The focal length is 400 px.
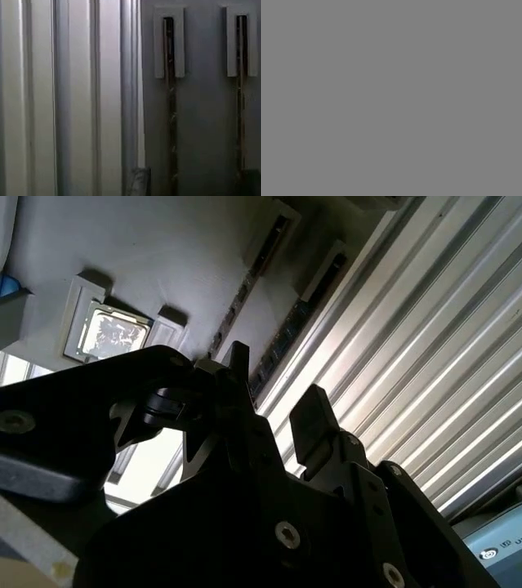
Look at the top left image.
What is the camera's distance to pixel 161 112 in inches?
8.83

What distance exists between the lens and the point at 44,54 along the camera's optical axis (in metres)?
0.233

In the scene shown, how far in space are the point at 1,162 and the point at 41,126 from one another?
0.110 feet

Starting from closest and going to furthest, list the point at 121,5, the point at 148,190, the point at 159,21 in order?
1. the point at 148,190
2. the point at 159,21
3. the point at 121,5

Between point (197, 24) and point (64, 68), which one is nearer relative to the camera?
point (197, 24)

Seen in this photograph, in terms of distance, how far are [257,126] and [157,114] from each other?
0.055 meters

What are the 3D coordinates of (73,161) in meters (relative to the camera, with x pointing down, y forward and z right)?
(0.036, 0.242, -0.032)

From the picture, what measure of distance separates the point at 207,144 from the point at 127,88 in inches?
2.13

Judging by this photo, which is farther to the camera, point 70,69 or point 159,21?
point 70,69

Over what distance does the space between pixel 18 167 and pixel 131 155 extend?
68mm

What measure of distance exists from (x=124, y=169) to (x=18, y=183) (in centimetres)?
6.4

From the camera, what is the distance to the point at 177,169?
0.751ft

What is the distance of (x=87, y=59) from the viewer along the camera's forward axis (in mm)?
230

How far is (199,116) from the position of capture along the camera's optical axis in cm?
22.1

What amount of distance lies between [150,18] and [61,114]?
0.075 m

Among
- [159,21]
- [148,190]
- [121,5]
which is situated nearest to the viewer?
[148,190]

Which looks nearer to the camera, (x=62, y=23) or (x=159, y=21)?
(x=159, y=21)

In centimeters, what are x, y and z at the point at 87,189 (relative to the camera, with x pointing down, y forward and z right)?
(5.2, 24.4, -2.5)

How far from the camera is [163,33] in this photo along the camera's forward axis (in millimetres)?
200

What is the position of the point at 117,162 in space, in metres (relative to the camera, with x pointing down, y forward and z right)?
(0.037, 0.238, -0.007)

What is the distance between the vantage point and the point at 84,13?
0.226m

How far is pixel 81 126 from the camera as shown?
237 millimetres

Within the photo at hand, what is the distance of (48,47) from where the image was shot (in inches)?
9.14
